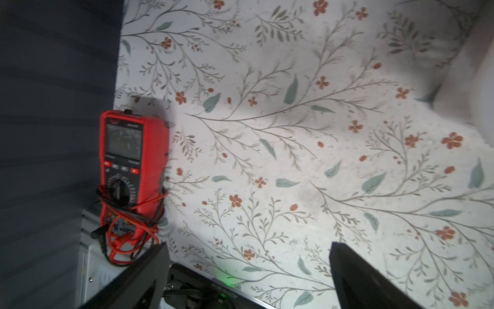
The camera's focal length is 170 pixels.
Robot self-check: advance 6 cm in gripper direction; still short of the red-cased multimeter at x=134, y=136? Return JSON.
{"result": true}
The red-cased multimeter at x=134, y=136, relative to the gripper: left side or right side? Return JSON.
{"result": "left"}
